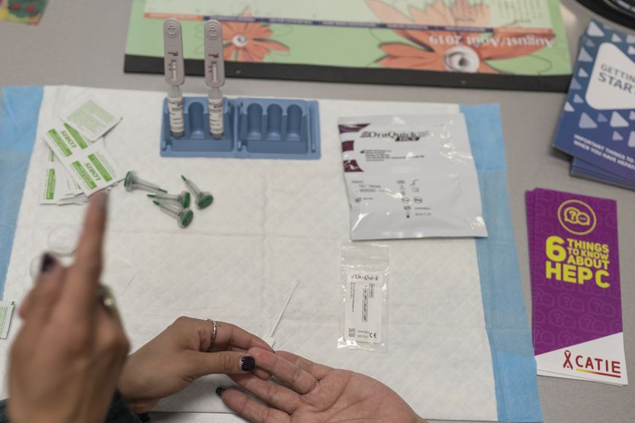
Taking its longest dimension, the alcohol swab packet near <83, 158> measures about 3.7 in.
The real width of the oraquick hcv package near <410, 176> is roughly 6.2 in.
The physical width of the purple hep c brochure comes out to 3.6 in.
The object referred to as the purple hep c brochure is roughly 7.7 in long.
To grasp the alcohol swab packet near <83, 158>, the gripper must open about 1.9 in.
Along the camera's viewing axis, the purple hep c brochure is 28.6 in out.
